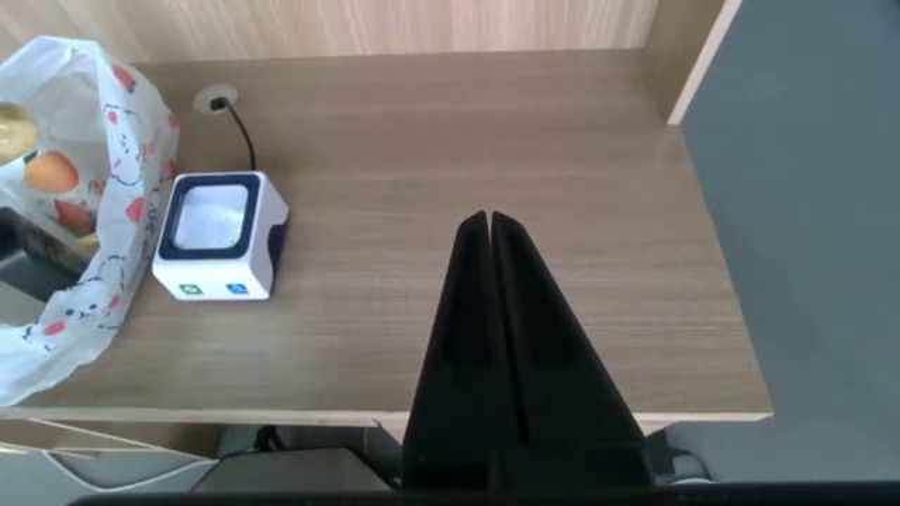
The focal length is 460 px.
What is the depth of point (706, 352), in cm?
40.4
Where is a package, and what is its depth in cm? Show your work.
Position in the image: (89, 182)
Endpoints: (89, 41), (89, 361)
Apparent span = 361 - 41 = 320 px
Physical span ~ 29.1 cm
Distance = focal length * physical span / apparent span = 460 * 29.1 / 320 = 41.8 cm
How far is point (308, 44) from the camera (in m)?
0.613
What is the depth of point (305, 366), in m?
0.408
